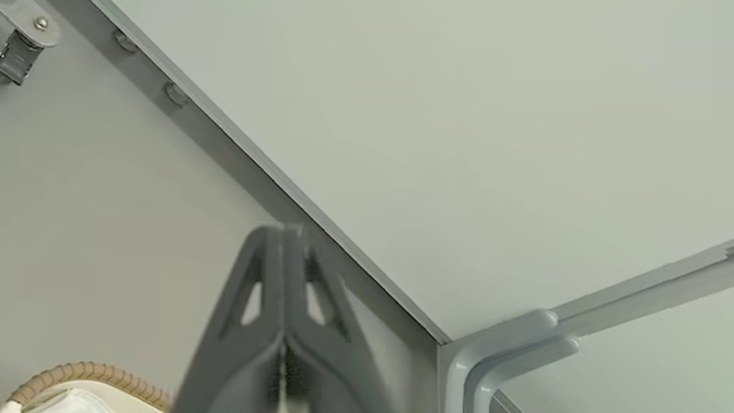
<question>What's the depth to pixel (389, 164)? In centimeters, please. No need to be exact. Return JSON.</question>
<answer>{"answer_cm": 84}</answer>
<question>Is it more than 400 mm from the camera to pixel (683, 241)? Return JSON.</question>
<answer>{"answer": true}</answer>
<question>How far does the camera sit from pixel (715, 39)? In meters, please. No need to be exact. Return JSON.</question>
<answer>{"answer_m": 0.72}</answer>
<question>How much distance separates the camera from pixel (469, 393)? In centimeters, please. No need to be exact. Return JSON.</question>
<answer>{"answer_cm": 99}</answer>
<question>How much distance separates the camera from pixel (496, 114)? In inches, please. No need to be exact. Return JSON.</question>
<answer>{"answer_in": 31}</answer>
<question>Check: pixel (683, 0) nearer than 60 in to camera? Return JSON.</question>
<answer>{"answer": true}</answer>
